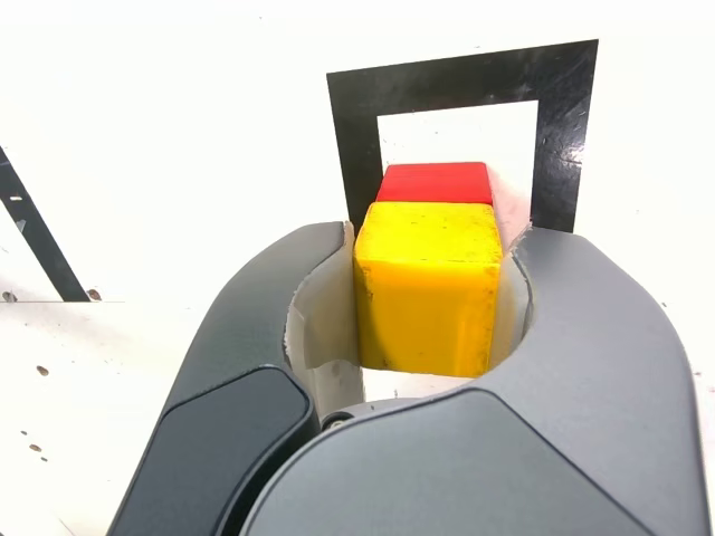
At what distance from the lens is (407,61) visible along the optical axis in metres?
0.162

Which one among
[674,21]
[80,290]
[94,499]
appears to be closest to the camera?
[674,21]

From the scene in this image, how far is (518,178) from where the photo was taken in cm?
17.8

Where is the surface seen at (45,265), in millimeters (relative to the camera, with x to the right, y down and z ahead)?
(-181, -2, 253)

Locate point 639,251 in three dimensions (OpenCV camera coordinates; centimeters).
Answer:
(12.3, -0.7, 18.6)

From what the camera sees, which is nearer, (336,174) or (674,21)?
(674,21)

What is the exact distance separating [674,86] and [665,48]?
0.014 m

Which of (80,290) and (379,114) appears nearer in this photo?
(379,114)

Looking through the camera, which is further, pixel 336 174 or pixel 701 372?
pixel 701 372

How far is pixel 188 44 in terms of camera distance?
172mm

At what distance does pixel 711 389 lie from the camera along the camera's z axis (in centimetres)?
21.8

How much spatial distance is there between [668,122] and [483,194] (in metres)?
0.079

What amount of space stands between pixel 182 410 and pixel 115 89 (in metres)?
0.173

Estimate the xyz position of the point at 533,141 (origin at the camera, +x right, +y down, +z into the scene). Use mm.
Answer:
(70, -50, 169)

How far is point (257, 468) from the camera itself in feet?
0.200

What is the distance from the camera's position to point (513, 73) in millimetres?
158

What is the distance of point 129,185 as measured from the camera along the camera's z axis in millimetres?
213

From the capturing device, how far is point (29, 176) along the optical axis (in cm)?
22.1

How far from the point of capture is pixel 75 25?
0.176 m

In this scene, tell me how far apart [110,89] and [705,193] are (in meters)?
0.250

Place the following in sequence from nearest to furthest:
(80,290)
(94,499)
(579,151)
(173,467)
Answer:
1. (173,467)
2. (579,151)
3. (80,290)
4. (94,499)

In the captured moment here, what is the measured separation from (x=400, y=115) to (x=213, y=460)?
0.147 metres

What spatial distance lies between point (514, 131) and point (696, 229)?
87mm
